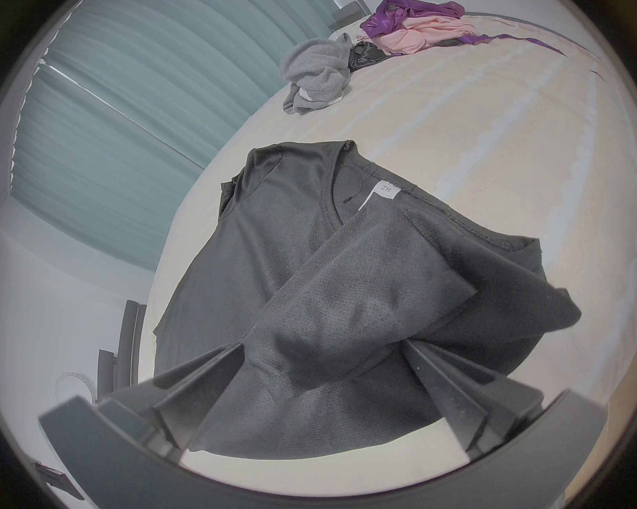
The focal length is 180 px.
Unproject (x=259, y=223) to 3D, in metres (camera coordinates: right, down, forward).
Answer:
(-0.074, -0.039, 0.212)

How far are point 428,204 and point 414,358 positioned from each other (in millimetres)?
96

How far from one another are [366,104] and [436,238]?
0.236 metres

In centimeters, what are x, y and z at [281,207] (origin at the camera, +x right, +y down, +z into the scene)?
(-4.2, -5.3, 19.6)

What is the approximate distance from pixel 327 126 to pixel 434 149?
0.567 ft

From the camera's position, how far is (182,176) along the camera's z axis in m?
1.216

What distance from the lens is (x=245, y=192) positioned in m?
0.282

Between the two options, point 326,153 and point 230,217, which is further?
point 230,217

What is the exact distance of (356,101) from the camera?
222mm

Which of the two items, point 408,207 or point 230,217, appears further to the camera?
point 230,217

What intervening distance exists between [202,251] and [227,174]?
0.899 ft

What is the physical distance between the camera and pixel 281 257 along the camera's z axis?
0.162m

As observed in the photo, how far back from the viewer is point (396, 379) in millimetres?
79

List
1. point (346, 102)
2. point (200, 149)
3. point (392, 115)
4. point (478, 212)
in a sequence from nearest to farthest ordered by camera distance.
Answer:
point (478, 212), point (392, 115), point (346, 102), point (200, 149)

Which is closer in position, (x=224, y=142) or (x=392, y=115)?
(x=392, y=115)

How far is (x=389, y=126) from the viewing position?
0.158 meters

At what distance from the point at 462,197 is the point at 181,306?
43.6 cm

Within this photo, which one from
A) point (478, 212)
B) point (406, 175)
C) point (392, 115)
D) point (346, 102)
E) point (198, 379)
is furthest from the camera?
point (346, 102)

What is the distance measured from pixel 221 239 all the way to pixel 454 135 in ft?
1.071

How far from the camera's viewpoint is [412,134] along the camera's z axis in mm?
138

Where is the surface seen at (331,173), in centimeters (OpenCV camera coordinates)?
(1.2, -7.9, 16.4)

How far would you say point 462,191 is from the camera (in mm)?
96

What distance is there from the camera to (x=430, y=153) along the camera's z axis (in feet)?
0.395
